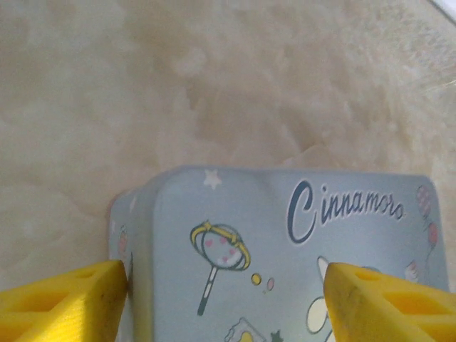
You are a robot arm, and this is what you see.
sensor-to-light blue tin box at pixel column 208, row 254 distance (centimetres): 8
